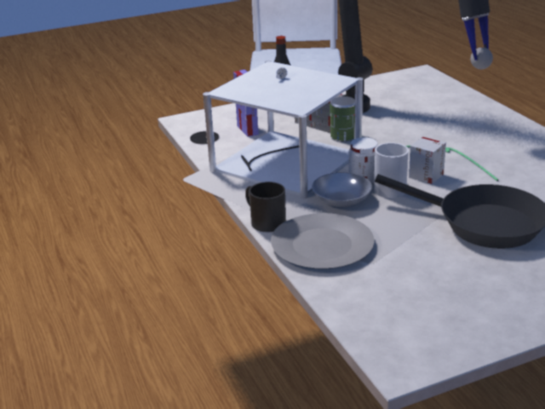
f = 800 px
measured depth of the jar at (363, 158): 1.97m.
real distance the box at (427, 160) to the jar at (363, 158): 0.16m.
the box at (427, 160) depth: 1.99m.
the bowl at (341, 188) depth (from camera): 1.99m.
